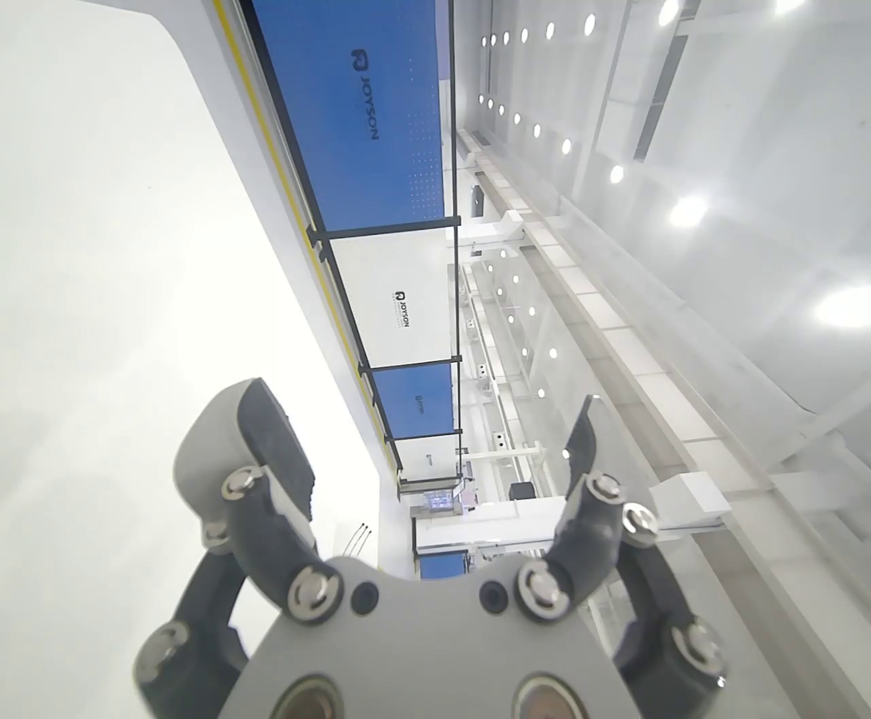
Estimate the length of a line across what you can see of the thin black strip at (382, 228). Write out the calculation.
Physical size: about 89.9 cm
Edge pixels: (315, 236), (461, 220)
Size in pixels = sqrt((461 - 315)^2 + (236 - 220)^2) = 147 px
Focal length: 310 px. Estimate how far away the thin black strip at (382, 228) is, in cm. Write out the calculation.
Depth = focal length * physical size / size in pixels = 310 * 89.9 / 147 = 189.6 cm
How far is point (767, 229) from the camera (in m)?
2.38
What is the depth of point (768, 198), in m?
2.33
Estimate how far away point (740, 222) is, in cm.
256.8
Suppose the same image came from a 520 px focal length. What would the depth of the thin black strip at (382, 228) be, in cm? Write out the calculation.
Depth = focal length * physical size / size in pixels = 520 * 89.9 / 147 = 318.0 cm
